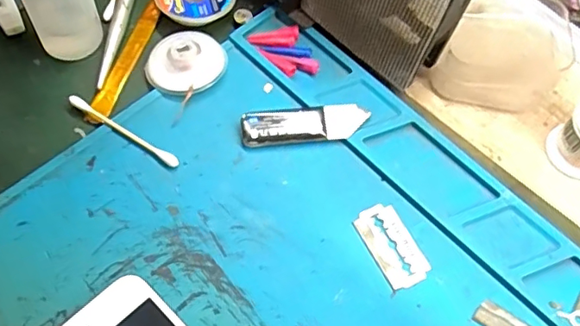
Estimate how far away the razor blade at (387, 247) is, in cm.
26.1
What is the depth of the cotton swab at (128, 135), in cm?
28.1
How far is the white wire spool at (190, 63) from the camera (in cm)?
29.5
